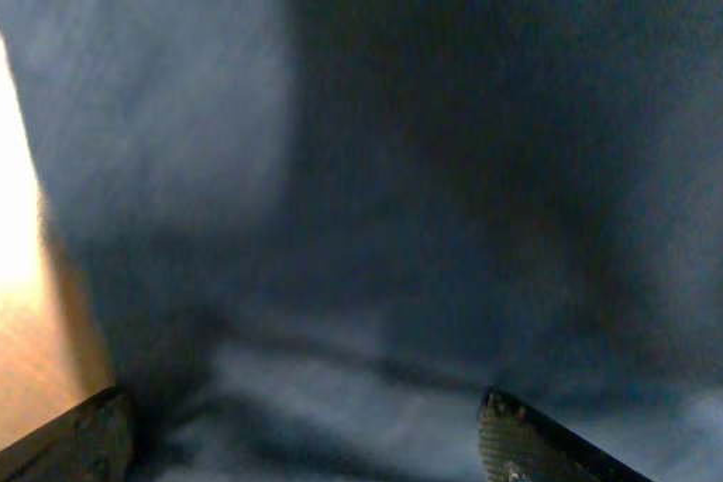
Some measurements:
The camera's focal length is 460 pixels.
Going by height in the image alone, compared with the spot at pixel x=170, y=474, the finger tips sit higher.
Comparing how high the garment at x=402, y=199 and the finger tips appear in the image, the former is higher.
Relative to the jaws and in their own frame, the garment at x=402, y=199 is 1.7 centimeters right, 4.6 centimeters up and 0.4 centimeters forward.
